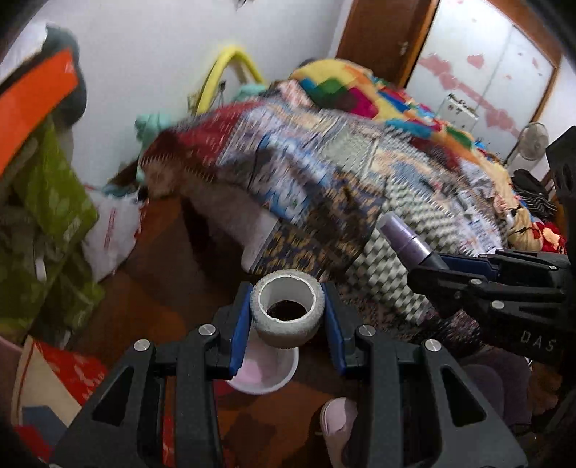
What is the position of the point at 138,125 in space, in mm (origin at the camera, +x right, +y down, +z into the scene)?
(-573, -416, 638)

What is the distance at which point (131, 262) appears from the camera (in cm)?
66.3

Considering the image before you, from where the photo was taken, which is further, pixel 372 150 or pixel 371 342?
pixel 372 150

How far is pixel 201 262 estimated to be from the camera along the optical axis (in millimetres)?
732

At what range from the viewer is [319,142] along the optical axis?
412 mm

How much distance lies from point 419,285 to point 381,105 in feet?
2.71

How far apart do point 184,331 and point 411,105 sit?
53.61 inches

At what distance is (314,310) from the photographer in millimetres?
99

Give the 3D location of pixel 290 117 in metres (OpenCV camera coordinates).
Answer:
(0.005, -0.251, 0.435)

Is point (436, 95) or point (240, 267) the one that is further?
point (436, 95)

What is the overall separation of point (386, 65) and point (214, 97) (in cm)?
227.0

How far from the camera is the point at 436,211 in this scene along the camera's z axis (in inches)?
15.49

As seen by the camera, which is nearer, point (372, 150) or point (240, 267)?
point (372, 150)

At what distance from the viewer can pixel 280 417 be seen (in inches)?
19.17

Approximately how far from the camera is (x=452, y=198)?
44.9cm

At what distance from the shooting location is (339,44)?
2.05m

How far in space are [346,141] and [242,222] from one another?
0.32m

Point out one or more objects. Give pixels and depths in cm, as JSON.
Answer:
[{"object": "grey tape roll", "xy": [286, 310], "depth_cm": 12.4}, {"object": "white bowl", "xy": [266, 372], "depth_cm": 54.5}]
